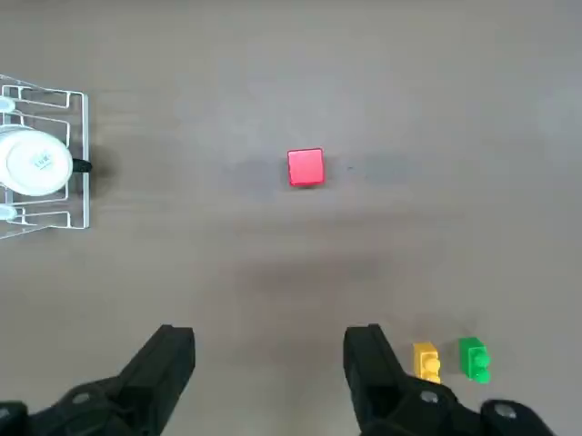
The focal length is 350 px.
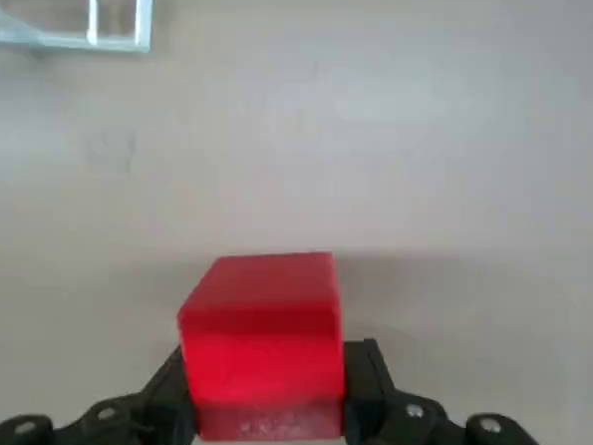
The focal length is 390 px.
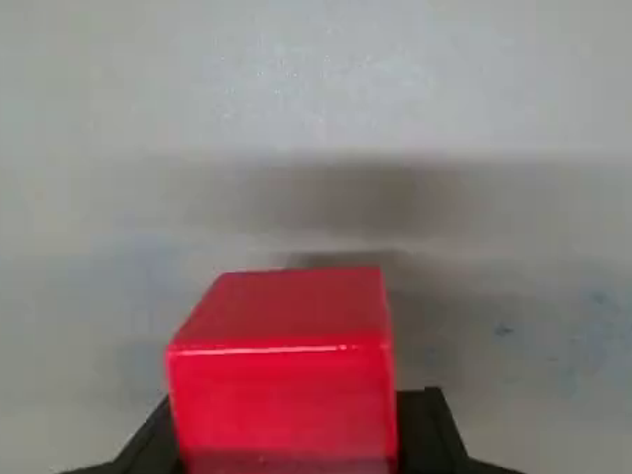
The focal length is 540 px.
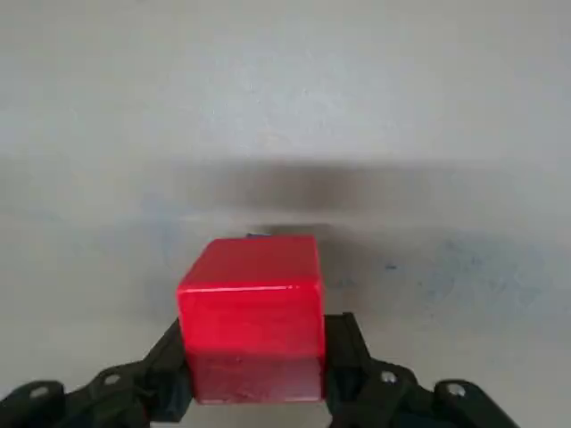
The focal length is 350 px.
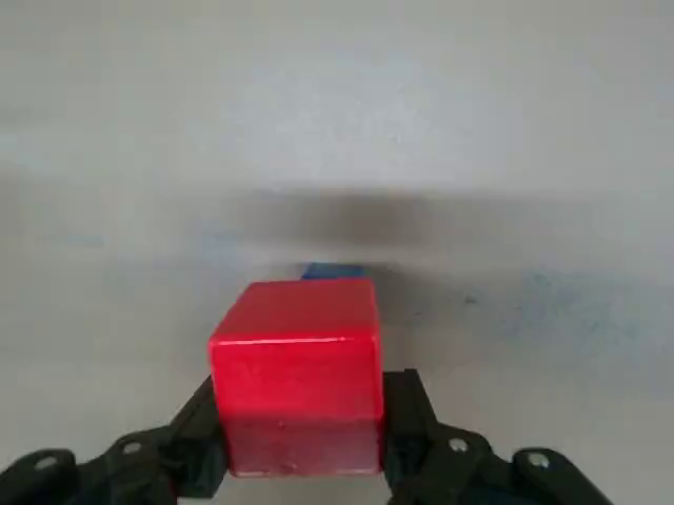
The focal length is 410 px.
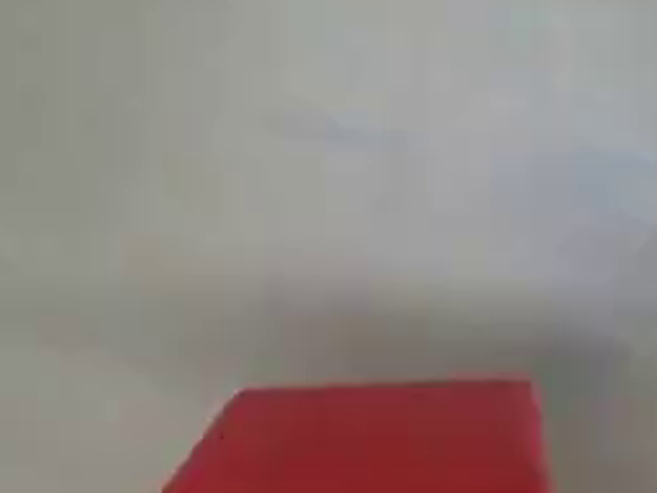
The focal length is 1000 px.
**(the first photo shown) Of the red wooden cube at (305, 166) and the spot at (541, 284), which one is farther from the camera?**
The spot at (541, 284)

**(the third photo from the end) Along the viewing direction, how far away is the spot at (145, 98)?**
21.5 centimetres

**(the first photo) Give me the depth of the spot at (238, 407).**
67.3 centimetres

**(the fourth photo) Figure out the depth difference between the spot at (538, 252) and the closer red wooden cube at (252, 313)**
11.0 centimetres

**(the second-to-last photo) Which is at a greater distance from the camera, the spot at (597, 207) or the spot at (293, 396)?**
The spot at (597, 207)

